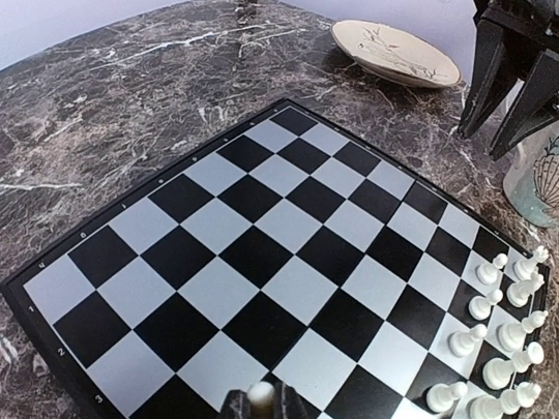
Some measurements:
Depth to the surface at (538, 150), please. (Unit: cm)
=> 26.0
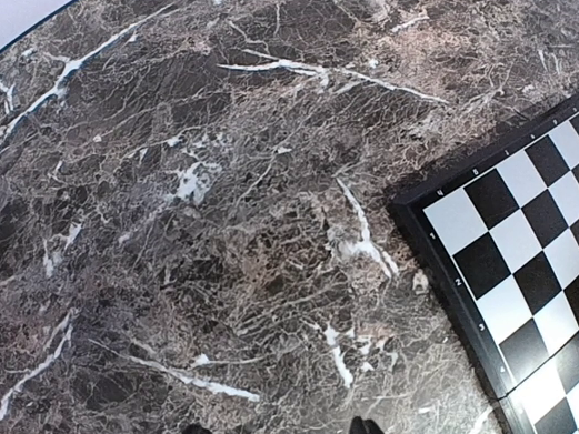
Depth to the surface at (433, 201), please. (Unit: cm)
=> 22.3
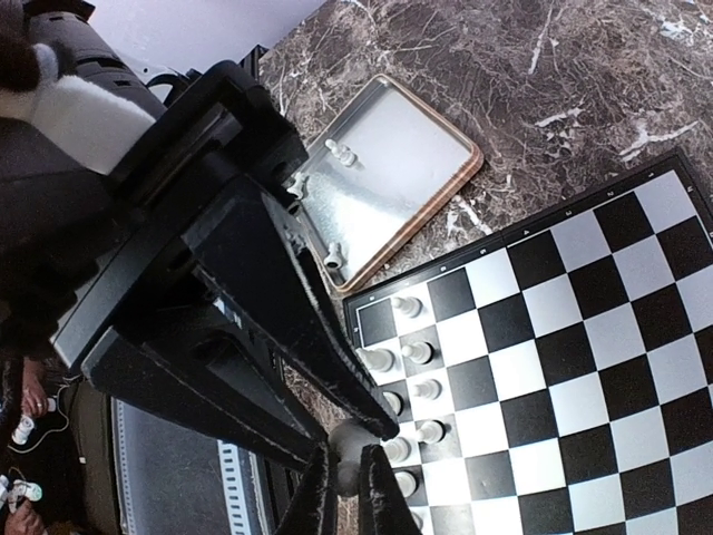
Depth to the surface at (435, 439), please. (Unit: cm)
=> 23.1
